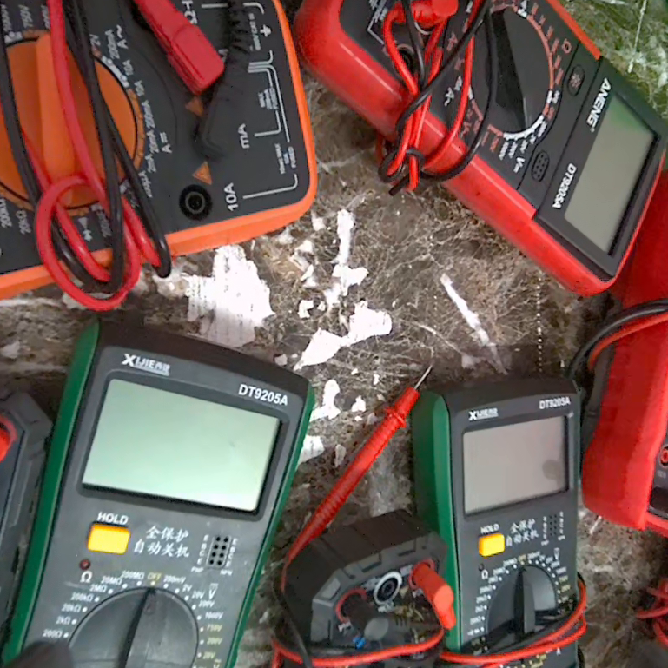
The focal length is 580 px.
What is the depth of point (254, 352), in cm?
23.8
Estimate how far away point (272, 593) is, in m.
0.25
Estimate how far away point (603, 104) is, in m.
0.26
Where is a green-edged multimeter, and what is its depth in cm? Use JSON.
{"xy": [179, 427], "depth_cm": 20.2}
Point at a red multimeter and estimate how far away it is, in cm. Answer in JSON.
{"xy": [555, 181], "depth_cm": 25.3}
